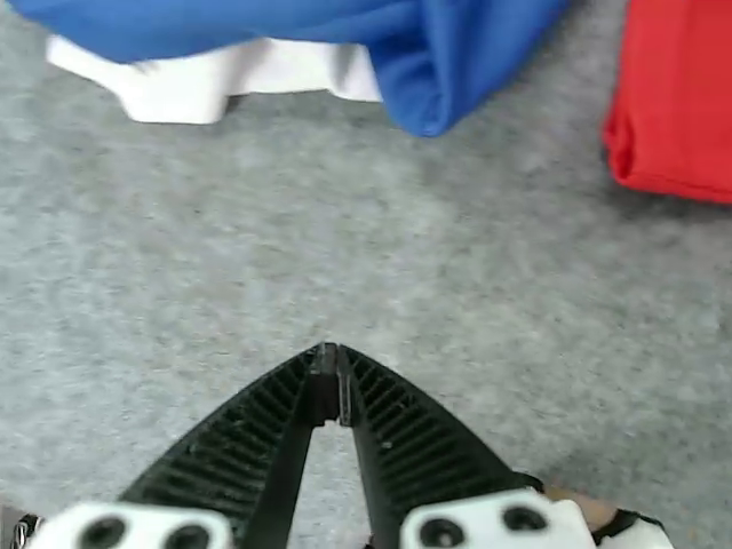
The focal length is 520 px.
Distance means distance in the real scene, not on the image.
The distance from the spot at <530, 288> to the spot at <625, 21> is 9.5 centimetres.
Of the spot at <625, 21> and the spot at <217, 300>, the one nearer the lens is the spot at <625, 21>.
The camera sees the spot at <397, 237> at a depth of 19.7 centimetres.
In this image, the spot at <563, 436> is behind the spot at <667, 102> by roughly 5.2 centimetres.
